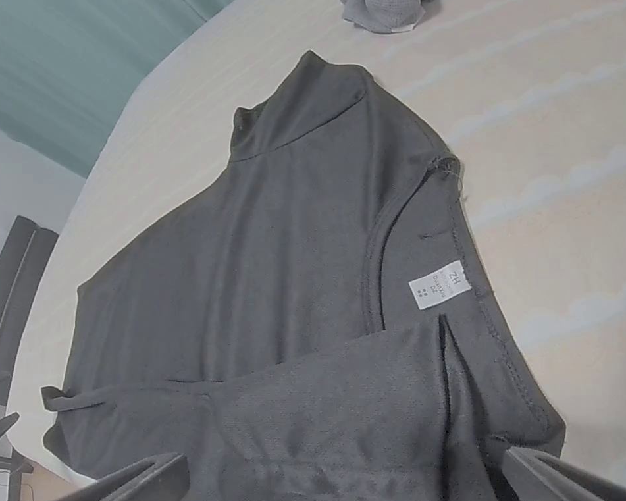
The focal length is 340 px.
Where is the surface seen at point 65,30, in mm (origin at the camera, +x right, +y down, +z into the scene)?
(-1281, -1157, 1397)

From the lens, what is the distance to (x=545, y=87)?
0.20 meters

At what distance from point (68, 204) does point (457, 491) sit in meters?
2.90

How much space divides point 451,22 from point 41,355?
90.6 centimetres

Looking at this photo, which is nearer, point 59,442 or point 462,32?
point 462,32

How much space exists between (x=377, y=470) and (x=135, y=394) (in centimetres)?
27.8

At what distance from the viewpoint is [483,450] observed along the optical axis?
128 mm

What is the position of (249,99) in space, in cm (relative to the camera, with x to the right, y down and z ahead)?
(-9.3, -21.9, 47.6)

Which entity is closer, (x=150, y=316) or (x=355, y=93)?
(x=355, y=93)

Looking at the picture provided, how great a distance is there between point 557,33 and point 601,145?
0.13 m

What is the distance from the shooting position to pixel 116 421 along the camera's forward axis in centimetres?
31.7

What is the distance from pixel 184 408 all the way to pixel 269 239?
16.0 cm

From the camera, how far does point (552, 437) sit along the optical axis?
0.12 m

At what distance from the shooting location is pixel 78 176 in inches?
93.11

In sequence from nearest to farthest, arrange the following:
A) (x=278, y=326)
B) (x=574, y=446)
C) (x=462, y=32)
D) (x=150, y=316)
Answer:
1. (x=574, y=446)
2. (x=278, y=326)
3. (x=462, y=32)
4. (x=150, y=316)

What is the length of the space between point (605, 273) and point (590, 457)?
0.09 m

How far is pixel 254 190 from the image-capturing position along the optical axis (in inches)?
13.30

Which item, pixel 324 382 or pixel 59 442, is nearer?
pixel 324 382

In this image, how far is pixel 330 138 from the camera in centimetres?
30.5

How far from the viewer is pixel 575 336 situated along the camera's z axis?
133 millimetres

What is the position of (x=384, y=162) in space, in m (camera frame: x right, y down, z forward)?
(0.053, -0.067, 0.251)

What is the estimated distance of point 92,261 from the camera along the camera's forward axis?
0.60 metres

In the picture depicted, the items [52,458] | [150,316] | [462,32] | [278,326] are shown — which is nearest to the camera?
[278,326]
